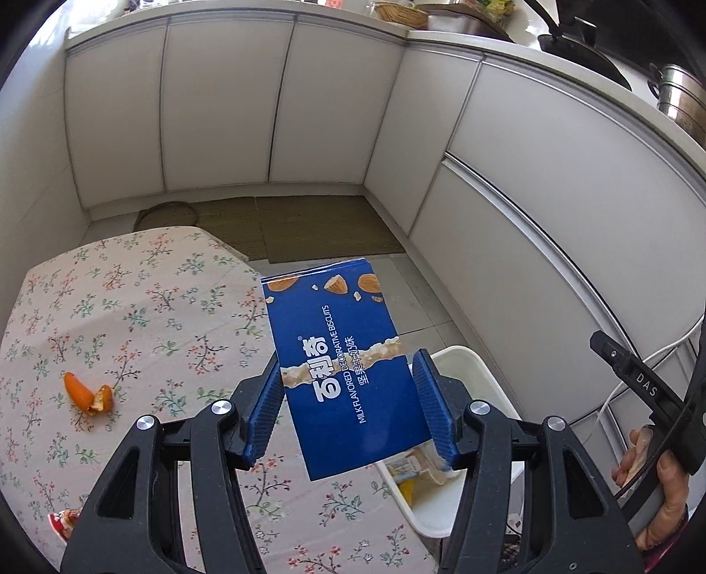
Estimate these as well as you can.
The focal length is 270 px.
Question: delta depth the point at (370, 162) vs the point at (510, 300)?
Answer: approx. 0.481 meters

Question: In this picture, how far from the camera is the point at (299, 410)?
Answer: approx. 0.099 meters

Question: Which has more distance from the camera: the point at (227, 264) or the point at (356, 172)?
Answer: the point at (356, 172)

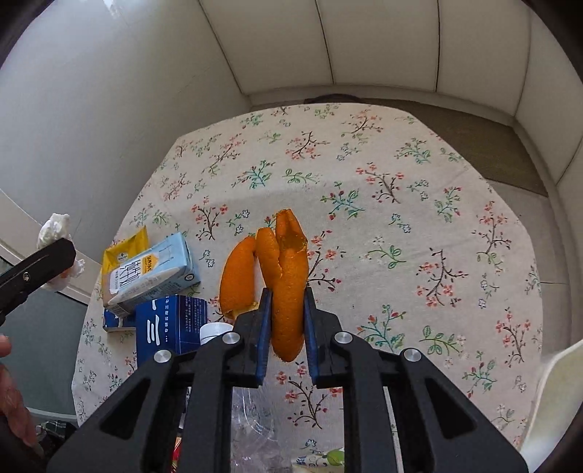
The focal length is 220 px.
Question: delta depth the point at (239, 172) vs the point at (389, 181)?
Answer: approx. 0.057 meters

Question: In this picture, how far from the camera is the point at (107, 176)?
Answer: approx. 0.382 meters

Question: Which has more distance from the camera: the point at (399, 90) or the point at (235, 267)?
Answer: the point at (399, 90)

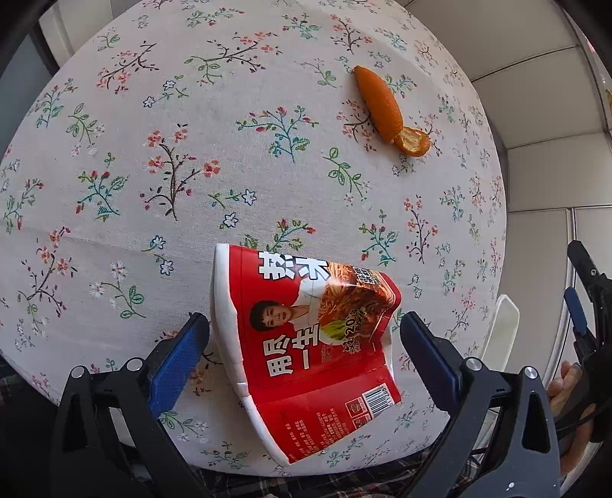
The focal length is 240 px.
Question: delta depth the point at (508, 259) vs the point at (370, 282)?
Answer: approx. 0.616 meters

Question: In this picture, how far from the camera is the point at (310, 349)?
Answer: approx. 0.114 meters

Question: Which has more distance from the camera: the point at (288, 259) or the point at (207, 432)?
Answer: the point at (207, 432)

